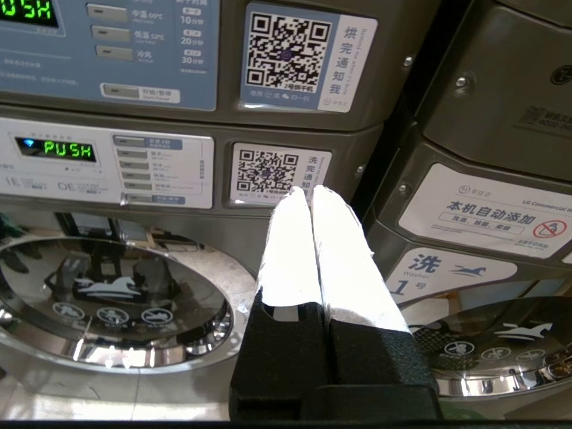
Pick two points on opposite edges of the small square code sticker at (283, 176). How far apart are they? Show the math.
True size ≈ 9.9 cm
Edge pixels: (232, 173), (323, 180)
Apparent size = √((323 − 232)² + (180 − 173)²) = 91 px
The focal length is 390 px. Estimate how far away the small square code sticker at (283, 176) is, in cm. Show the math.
Depth = focal length × true size / apparent size = 390 × 9.9 / 91 = 42.4 cm
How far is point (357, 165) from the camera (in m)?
0.43
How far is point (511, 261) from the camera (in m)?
0.48
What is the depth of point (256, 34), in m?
0.29
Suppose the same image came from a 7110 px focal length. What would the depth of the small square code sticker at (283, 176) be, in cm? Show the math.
Depth = focal length × true size / apparent size = 7110 × 9.9 / 91 = 773.5 cm
